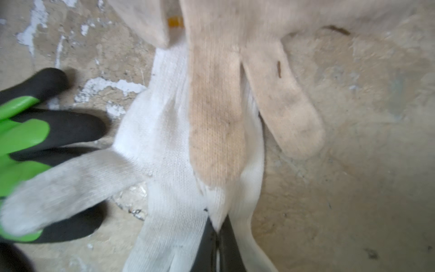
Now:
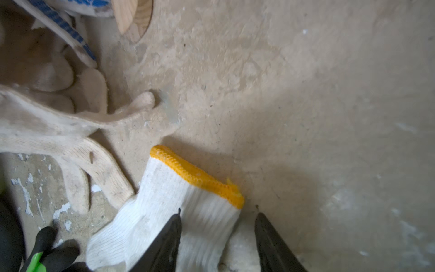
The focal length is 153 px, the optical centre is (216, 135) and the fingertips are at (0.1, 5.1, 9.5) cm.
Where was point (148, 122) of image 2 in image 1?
[357, 89]
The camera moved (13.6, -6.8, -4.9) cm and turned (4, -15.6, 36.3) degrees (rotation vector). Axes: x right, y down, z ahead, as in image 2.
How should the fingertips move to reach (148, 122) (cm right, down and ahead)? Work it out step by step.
Match in image 1: (357, 89)
Lens distortion: small
With the camera's turn undone = (357, 89) rotated by (-4, 15.6, -36.3) degrees = (372, -20)
Disparity in x = 372 - 148 = 224 px
Pixels from centre = 372 - 216 = 156 px
Depth = (focal length · move right - pixels from centre · move ahead) / disparity = (153 · 13.6 - 156 · (-4.9)) / 224 = (2080.8 - (-764.4)) / 224 = 2845.2 / 224 = 12.7 cm
Right of the camera = (x - centre x) · depth / focal length = (148 - 216) · 12.7 / 153 = -5.6 cm
Down from the camera = (y - centre y) · depth / focal length = (122 - 135) · 12.7 / 153 = -1.1 cm
From the fingertips = (right, down, depth) - fingertips = (-5.6, -1.1, 12.7) - (0.1, 5.1, 9.5) = (-5.7, -6.2, 3.2) cm
Between the fingers? no
